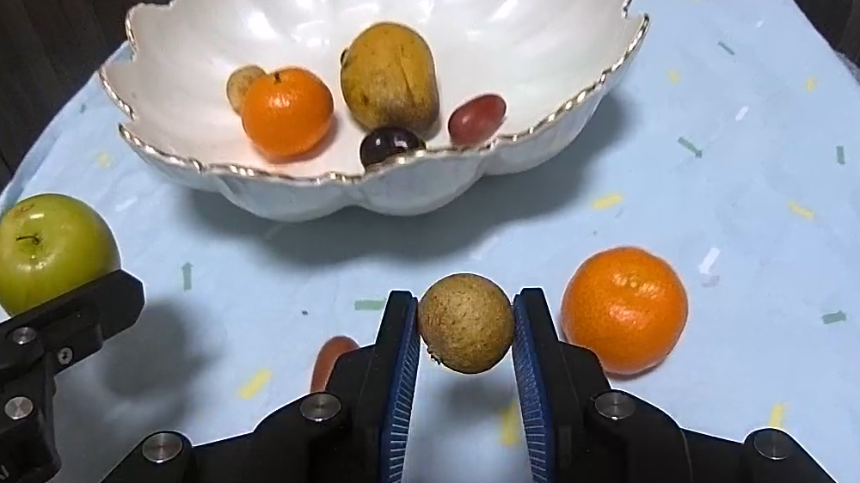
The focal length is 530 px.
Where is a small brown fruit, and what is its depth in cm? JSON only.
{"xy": [463, 313], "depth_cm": 10.4}
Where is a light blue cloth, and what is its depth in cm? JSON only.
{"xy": [835, 320], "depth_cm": 17.4}
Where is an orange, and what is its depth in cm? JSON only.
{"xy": [625, 305], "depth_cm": 16.1}
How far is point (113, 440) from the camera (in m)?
0.153
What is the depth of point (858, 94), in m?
0.267
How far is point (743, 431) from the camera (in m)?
0.150
